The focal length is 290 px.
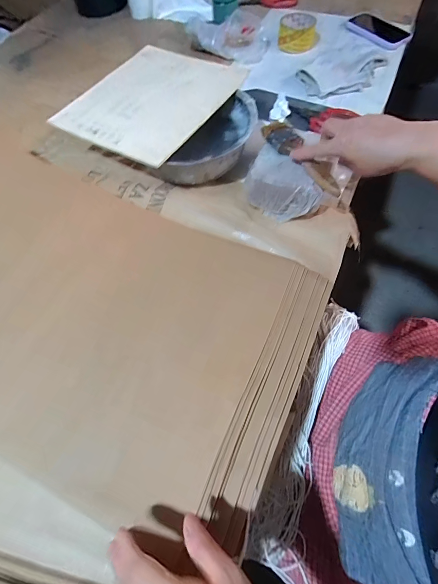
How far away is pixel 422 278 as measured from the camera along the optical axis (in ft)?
3.723

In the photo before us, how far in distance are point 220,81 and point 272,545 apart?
74.1 cm

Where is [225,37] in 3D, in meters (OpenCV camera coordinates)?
(0.016, -0.629, 0.724)

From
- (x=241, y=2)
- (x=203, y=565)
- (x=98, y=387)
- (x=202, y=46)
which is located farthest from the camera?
(x=241, y=2)

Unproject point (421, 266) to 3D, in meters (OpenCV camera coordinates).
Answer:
(0.807, -0.101, 1.167)

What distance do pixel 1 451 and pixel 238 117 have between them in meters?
0.589

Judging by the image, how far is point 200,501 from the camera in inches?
11.05

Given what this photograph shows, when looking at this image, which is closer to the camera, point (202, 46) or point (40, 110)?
point (40, 110)

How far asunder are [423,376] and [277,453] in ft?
0.746

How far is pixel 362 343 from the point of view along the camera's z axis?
1.565 ft

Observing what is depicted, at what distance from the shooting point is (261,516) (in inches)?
15.46

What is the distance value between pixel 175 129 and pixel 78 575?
1.887ft

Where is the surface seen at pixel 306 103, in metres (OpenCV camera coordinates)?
(0.190, -0.409, 0.636)

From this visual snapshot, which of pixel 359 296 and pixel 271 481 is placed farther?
pixel 359 296

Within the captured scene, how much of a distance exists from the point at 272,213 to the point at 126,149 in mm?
248

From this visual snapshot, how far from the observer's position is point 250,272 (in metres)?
0.425

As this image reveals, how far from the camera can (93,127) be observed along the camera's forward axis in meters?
0.493

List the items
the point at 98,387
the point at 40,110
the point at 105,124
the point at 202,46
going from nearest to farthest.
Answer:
1. the point at 98,387
2. the point at 105,124
3. the point at 40,110
4. the point at 202,46

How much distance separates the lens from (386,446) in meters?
0.286

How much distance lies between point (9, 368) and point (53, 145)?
1.480 ft

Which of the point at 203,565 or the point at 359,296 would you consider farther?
the point at 359,296

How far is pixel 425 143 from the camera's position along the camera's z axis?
32.3 centimetres

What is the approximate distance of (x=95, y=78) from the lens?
76.9 cm
